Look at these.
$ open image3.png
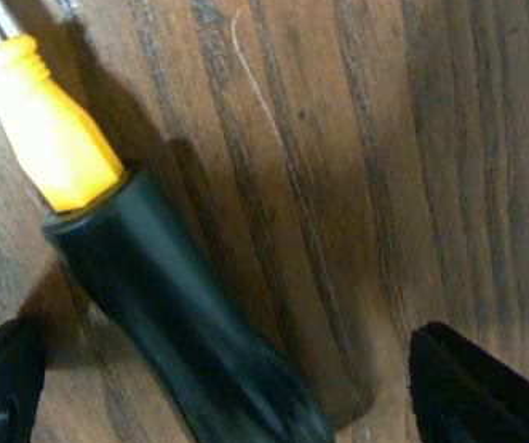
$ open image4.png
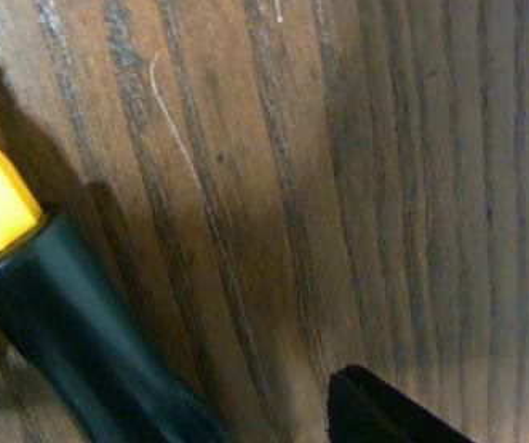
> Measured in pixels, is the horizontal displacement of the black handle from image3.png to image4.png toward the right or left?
left
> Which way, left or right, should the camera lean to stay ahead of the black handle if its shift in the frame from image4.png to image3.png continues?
right
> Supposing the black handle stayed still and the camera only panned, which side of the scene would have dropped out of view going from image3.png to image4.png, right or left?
left
